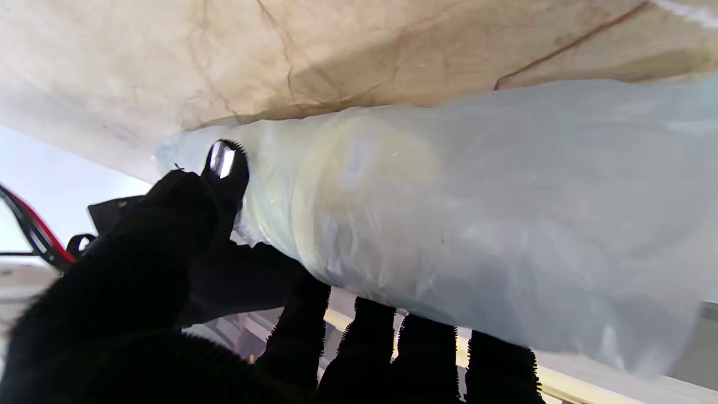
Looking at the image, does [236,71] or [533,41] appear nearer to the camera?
[533,41]

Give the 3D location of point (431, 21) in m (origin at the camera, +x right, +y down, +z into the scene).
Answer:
(0.024, -0.059, 0.104)

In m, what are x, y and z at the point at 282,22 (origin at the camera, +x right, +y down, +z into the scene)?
(-0.030, -0.071, 0.123)

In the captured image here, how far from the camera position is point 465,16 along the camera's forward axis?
98mm

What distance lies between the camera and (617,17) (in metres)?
0.09

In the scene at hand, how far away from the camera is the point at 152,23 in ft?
0.48

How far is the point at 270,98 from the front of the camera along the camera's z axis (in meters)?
0.18

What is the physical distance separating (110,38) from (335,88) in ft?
0.44

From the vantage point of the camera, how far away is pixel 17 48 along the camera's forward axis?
8.72 inches

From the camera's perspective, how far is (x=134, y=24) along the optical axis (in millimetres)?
152

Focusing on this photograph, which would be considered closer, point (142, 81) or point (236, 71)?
point (236, 71)

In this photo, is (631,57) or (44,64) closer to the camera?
(631,57)

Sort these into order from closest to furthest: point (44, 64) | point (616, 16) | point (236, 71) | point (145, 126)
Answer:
point (616, 16), point (236, 71), point (44, 64), point (145, 126)

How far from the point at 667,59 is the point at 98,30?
25.1 cm

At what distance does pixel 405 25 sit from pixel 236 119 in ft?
0.52

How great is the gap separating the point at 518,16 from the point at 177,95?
21.6 centimetres

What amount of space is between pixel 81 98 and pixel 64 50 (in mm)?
110

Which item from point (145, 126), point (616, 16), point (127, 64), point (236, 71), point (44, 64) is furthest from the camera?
point (145, 126)

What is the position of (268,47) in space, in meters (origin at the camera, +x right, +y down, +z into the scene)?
(-0.041, -0.069, 0.140)

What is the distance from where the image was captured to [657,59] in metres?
0.09

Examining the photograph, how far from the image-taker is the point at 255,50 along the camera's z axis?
14.5 cm

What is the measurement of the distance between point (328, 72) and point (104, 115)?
12.18 inches

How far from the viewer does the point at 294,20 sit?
120 millimetres
